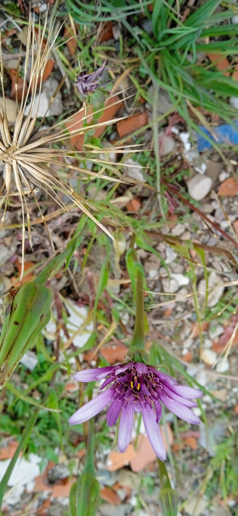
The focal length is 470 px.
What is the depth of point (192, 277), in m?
0.262
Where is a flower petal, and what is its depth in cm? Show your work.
Position in the image: (153, 432)
Edge pixels: (145, 404), (163, 460)
Size in pixels = sqrt((163 - 145)**2 + (460 - 404)**2) = 59 px
Actual size ~ 2.0 cm
Depth = focal length * actual size / size in pixels = 470 * 2.0 / 59 = 15.9 cm
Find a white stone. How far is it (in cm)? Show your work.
Position in the image: (72, 325)
Edge pixels: (47, 338), (87, 313)
Size in pixels = sqrt((87 - 47)**2 + (338 - 313)**2) = 47 px
Actual size ~ 2.6 cm
Depth = focal length * actual size / size in pixels = 470 * 2.6 / 47 = 26.0 cm
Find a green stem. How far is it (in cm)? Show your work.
Position in the image: (139, 322)
Edge pixels: (137, 361), (140, 263)
Size in pixels = sqrt((140 - 137)**2 + (361 - 263)**2) = 98 px
Actual size ~ 3.2 cm
Depth = focal length * actual size / size in pixels = 470 * 3.2 / 98 = 15.3 cm
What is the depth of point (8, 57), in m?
0.216
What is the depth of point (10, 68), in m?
0.217
